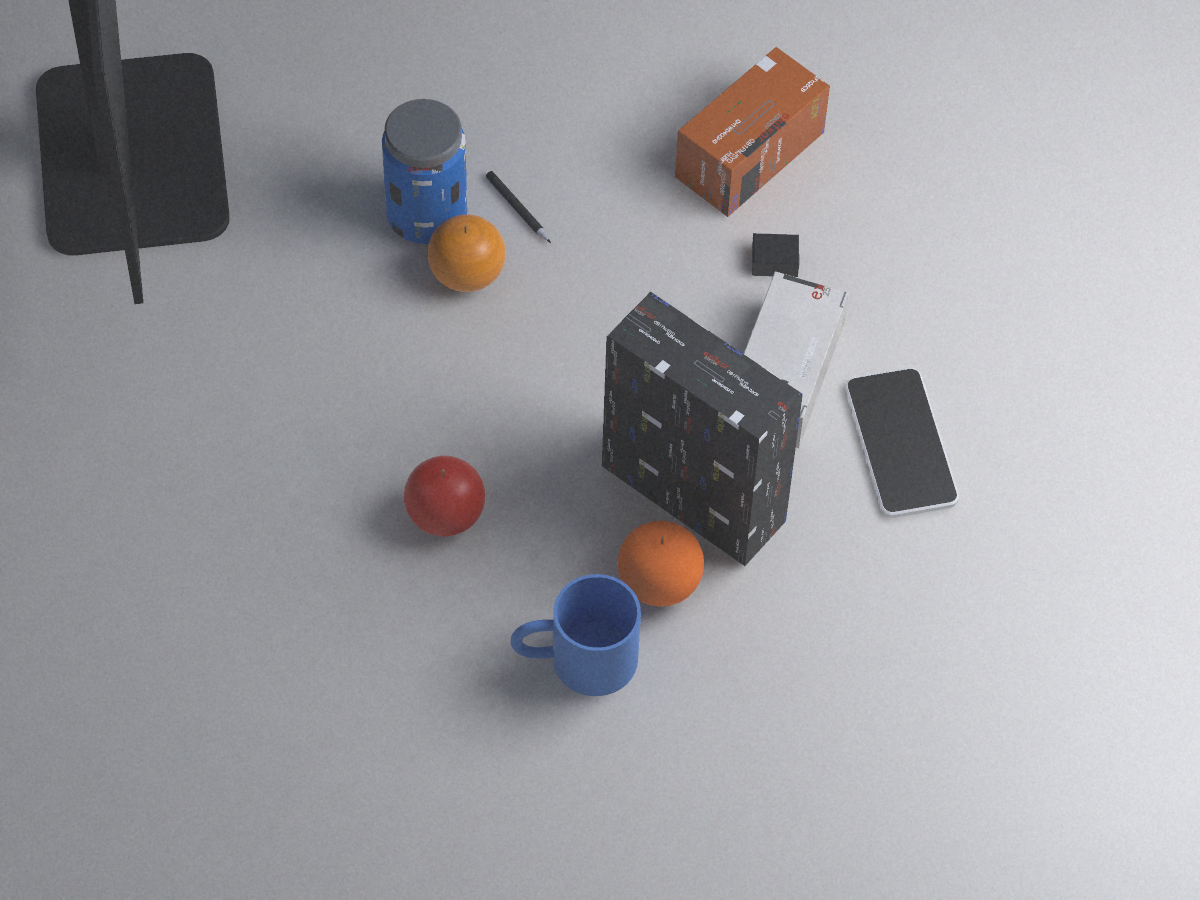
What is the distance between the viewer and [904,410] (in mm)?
2967

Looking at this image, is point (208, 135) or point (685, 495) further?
point (208, 135)

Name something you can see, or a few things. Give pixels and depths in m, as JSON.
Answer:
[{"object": "pen", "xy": [516, 205], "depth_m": 3.080}, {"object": "block", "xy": [775, 254], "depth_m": 3.038}]

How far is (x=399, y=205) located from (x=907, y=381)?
49.2 centimetres

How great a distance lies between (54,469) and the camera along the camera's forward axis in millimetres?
2928

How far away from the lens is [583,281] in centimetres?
304.5

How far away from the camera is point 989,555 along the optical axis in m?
2.899

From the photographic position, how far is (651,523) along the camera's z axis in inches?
111.84

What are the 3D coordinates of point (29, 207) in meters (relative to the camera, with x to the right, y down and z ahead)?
(-0.534, -0.227, 3.078)

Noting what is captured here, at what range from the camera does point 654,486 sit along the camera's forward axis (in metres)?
2.897

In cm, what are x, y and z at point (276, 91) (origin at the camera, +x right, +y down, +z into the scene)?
(-31.0, -34.4, 315.5)

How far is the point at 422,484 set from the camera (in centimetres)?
285.5

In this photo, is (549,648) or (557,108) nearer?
(549,648)

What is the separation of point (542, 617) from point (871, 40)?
28.22 inches

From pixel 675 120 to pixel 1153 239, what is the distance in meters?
0.466

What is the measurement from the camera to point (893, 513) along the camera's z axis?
2.911m

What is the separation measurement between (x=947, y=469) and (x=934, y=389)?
9.1 cm

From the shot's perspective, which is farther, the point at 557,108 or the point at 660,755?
the point at 557,108
